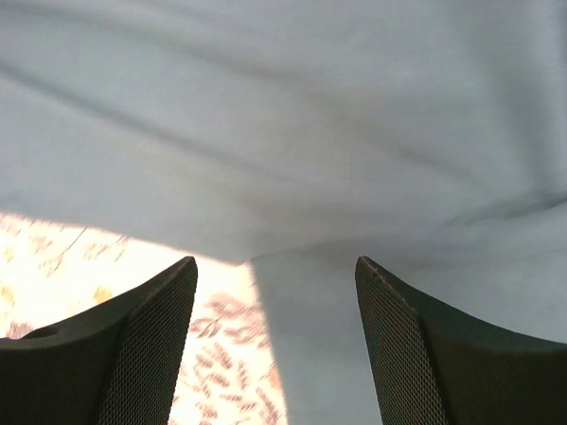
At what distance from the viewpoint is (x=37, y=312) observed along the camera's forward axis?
11.34 inches

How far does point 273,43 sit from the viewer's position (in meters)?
0.176

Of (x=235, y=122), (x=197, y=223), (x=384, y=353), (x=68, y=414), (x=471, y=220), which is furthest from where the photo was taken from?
(x=197, y=223)

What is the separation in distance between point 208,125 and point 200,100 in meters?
0.013

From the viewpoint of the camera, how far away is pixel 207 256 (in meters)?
0.221

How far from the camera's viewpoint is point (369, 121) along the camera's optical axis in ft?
0.562

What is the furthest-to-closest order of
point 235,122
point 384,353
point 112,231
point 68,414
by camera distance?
point 112,231, point 235,122, point 384,353, point 68,414

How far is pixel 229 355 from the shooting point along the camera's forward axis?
0.776ft

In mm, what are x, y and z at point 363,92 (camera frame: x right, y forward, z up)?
(36, 169, 54)

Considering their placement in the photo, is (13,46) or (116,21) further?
(13,46)

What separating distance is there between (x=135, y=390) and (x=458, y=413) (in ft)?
0.231

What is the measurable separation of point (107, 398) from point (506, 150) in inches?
6.57

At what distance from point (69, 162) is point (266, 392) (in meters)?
0.194

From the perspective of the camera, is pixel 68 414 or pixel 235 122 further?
pixel 235 122

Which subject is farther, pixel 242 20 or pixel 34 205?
pixel 34 205

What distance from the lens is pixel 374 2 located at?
158mm

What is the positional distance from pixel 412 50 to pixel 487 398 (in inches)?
5.62

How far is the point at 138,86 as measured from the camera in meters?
0.205

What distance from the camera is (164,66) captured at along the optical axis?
0.646 ft

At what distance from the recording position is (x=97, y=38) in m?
0.205

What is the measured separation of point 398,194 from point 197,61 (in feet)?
0.397

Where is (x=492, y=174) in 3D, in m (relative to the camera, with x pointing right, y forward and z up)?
(0.090, 0.161, 0.016)

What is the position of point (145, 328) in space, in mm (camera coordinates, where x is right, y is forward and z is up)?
(-35, 93, -30)
